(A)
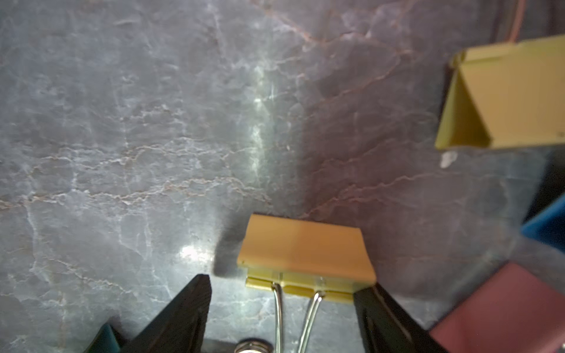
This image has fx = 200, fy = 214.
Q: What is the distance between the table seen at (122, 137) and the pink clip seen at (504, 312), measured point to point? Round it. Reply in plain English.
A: A straight line from the table seen at (122, 137) to the pink clip seen at (504, 312) would be 18 cm long.
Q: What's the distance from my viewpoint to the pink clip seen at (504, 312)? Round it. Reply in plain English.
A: The pink clip seen at (504, 312) appears at a camera distance of 8 cm.
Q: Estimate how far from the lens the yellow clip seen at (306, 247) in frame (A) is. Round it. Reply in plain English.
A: Looking through the camera, the yellow clip seen at (306, 247) in frame (A) is about 8 cm away.
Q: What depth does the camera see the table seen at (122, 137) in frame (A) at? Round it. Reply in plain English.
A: The distance from the camera to the table seen at (122, 137) in frame (A) is 10 cm.
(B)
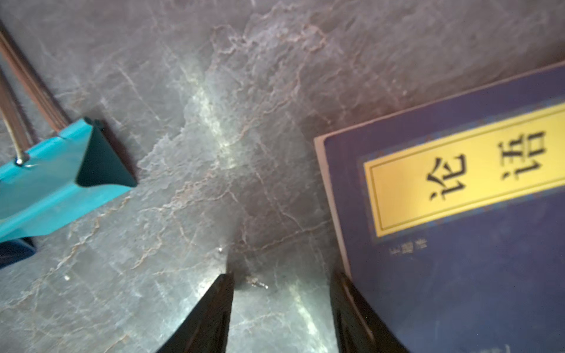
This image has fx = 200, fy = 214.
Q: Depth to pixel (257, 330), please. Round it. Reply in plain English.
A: The z-distance from the camera to pixel (257, 330) is 11 cm.
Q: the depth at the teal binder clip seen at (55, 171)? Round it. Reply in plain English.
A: Judging by eye, the teal binder clip seen at (55, 171) is 8 cm from the camera.
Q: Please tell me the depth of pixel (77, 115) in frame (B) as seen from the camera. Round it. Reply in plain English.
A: In camera coordinates, pixel (77, 115) in frame (B) has a depth of 9 cm.
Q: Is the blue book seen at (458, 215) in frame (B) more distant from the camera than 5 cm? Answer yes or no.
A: yes
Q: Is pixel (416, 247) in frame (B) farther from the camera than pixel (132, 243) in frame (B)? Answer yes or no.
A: no
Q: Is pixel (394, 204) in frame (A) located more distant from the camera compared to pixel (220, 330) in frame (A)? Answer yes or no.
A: no
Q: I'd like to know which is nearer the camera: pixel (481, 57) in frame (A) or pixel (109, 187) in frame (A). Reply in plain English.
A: Comparing pixel (481, 57) in frame (A) and pixel (109, 187) in frame (A), the smaller distance from the camera belongs to pixel (481, 57) in frame (A).
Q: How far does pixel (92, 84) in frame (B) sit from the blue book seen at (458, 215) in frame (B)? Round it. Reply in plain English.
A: Measured point to point, the blue book seen at (458, 215) in frame (B) and pixel (92, 84) in frame (B) are 16 cm apart.
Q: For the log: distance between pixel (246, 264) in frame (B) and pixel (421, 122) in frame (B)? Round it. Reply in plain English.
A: Going straight from pixel (246, 264) in frame (B) to pixel (421, 122) in frame (B) covers 9 cm.
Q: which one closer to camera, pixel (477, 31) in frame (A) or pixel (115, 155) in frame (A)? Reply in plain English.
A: When pixel (477, 31) in frame (A) and pixel (115, 155) in frame (A) are compared by distance to the camera, the closer is pixel (477, 31) in frame (A).
